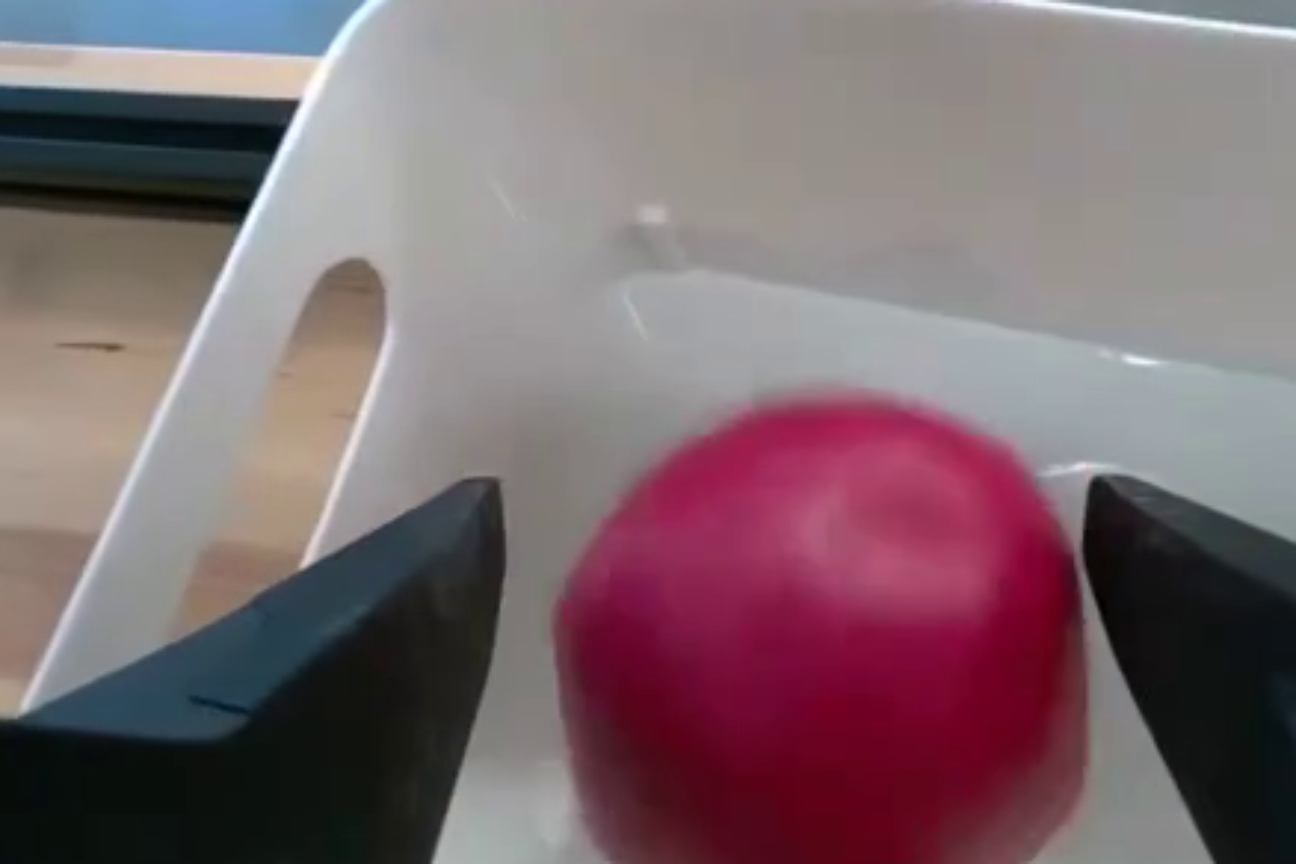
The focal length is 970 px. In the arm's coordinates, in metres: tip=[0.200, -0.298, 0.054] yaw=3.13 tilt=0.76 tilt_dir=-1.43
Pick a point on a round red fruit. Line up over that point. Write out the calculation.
Round red fruit: at (827, 634)
Where the gripper would land: (814, 518)
Offset right in the image ≈ 0.001 m
Offset up in the image ≈ -0.014 m
Image right, in the arm's axes = (cos(yaw), sin(yaw)) = (cos(3.13), sin(3.13)) = (-1.000, 0.012)
Image up, in the arm's axes = (-sin(yaw), cos(yaw)) = (-0.012, -1.000)
Move = offset right × image right + offset up × image up = 0.001 × (-1.000, 0.012) + (-0.014) × (-0.012, -1.000) = (-0.001, 0.014) m
New position = tip + move = (0.200, -0.298) + (-0.001, 0.014) = (0.199, -0.284) m
Length of the move = √((-0.001)² + 0.014²) = 0.014 m
Lined up to begin with (within 0.02 m)? 0.014 < 0.02, so yes
